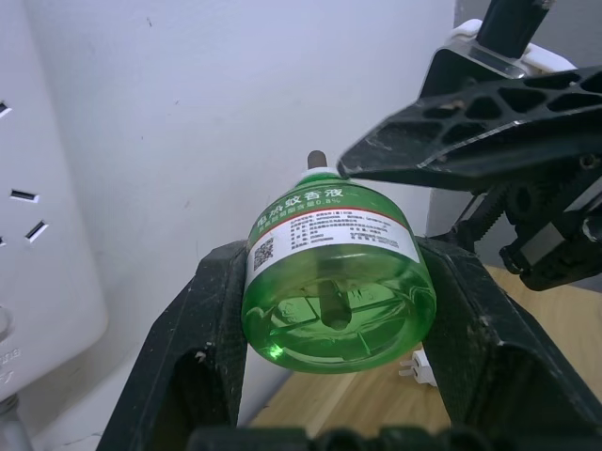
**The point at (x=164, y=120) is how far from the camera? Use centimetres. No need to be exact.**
Around 21 centimetres.

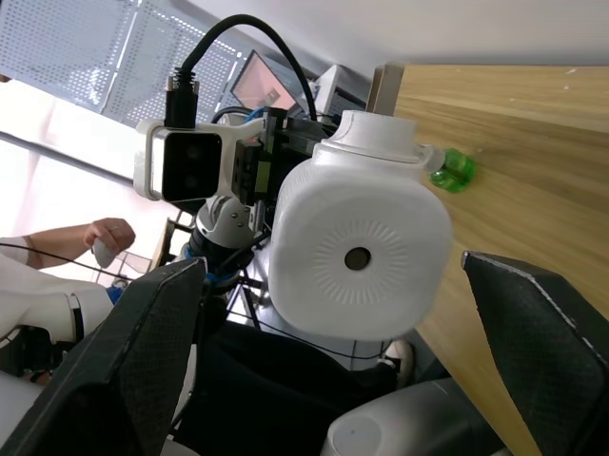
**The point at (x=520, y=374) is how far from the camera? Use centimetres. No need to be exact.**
Around 8 centimetres.

